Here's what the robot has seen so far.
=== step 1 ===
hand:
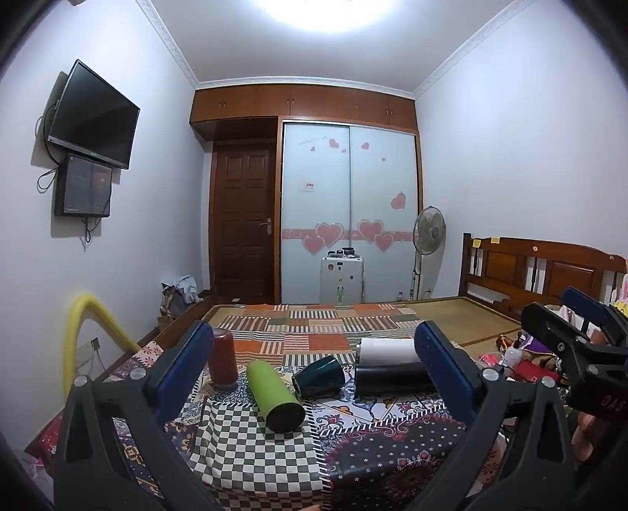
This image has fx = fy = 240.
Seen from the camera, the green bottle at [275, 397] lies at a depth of 0.32 m.
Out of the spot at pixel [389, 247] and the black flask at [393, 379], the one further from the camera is the spot at pixel [389, 247].
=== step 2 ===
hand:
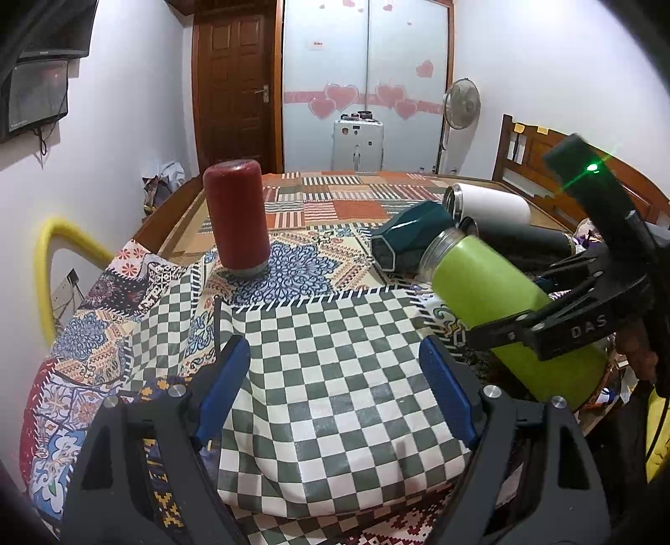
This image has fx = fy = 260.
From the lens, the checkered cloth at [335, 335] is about 0.21 m away.
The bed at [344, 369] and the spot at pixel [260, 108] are 2.67 m apart.
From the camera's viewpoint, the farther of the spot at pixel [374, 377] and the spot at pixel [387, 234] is the spot at pixel [387, 234].
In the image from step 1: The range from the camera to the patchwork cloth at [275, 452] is 0.25 m.
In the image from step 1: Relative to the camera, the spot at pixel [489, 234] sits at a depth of 1.39 m.
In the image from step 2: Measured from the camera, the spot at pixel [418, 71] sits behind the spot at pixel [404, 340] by 1.44 m.
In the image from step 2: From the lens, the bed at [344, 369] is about 0.18 m away.
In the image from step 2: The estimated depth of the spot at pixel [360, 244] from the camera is 0.34 m.
